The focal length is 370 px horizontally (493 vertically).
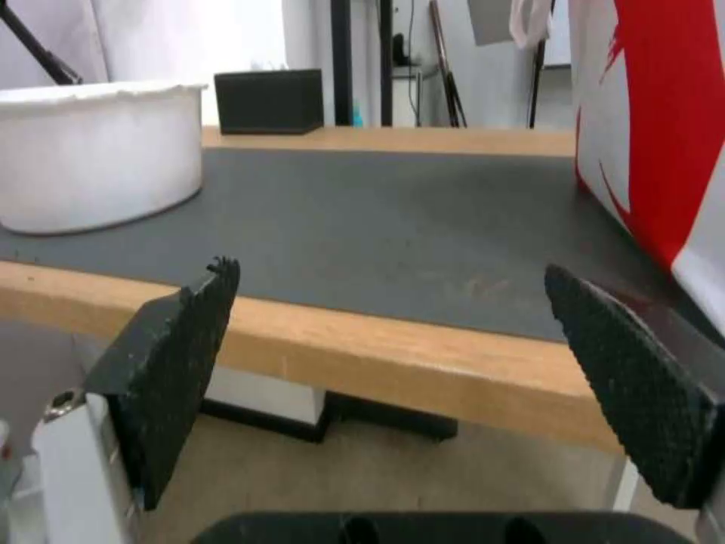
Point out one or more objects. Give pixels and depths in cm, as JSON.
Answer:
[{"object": "bowl", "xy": [94, 162], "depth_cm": 32.0}]

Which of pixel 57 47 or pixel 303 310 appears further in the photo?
pixel 57 47

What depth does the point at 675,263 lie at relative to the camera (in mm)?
202

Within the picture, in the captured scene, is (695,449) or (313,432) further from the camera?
(313,432)

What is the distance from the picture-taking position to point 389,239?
30.9cm

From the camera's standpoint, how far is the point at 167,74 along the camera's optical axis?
3.095 feet

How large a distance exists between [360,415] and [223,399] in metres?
0.484

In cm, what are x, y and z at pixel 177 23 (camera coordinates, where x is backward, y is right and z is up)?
(-90.1, -45.8, 45.7)

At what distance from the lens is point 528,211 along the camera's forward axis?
0.347m

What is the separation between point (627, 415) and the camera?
0.285ft

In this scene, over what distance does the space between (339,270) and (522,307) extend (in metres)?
0.125

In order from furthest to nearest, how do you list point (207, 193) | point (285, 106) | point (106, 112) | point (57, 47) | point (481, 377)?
point (57, 47)
point (285, 106)
point (207, 193)
point (106, 112)
point (481, 377)

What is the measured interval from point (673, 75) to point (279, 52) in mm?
808

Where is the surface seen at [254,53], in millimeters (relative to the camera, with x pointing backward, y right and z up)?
(-866, -256, 384)

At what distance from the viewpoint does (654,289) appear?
0.227 m

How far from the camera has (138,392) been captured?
71 mm

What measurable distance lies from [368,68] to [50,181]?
1.254 meters

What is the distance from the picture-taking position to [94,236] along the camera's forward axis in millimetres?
339
